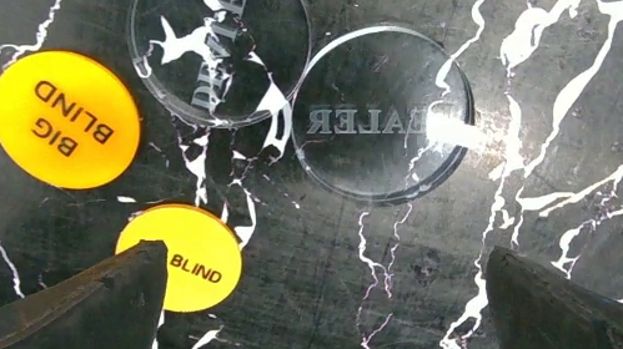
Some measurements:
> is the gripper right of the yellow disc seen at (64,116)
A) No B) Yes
B) Yes
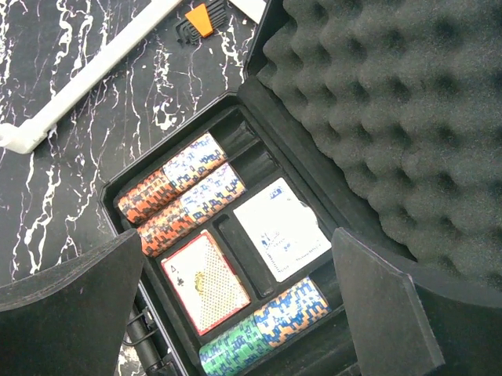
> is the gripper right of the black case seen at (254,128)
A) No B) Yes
A) No
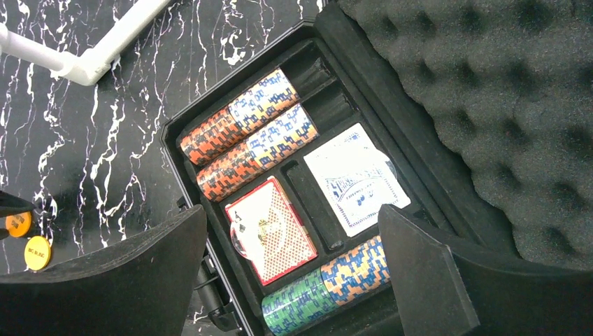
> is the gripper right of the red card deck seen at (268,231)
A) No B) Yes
B) Yes
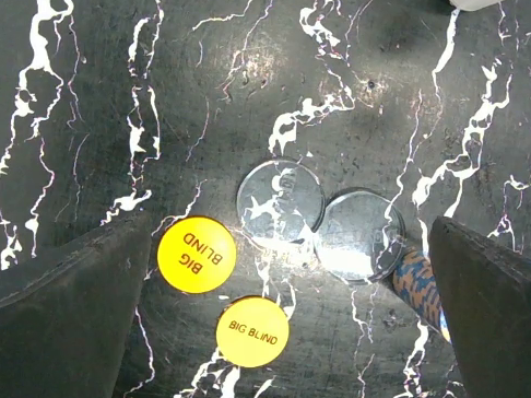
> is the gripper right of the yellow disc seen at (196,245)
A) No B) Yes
B) Yes
